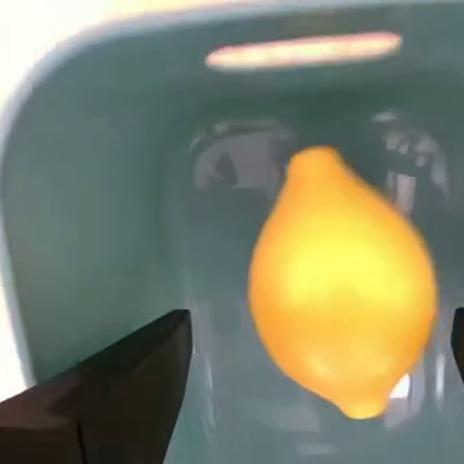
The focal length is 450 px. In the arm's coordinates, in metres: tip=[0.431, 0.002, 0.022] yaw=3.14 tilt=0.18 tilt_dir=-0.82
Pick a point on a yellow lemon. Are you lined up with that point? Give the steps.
Yellow lemon: at (341, 278)
Going straight down, the gripper lands at: (321, 325)
Offset right in the image ≈ 0.004 m
Offset up in the image ≈ 0.017 m
Image right, in the arm's axes = (cos(yaw), sin(yaw)) = (cos(3.14), sin(3.14)) = (-1.000, 0.002)
Image up, in the arm's axes = (-sin(yaw), cos(yaw)) = (-0.002, -1.000)
Move = offset right × image right + offset up × image up = 0.004 × (-1.000, 0.002) + 0.017 × (-0.002, -1.000) = (-0.004, -0.017) m
Goal = tip + move = (0.431, 0.002) + (-0.004, -0.017) = (0.427, -0.015) m
Length of the move = √((-0.004)² + (-0.017)²) = 0.017 m
Lined up (within 0.02 m)? 0.017 < 0.02, so yes
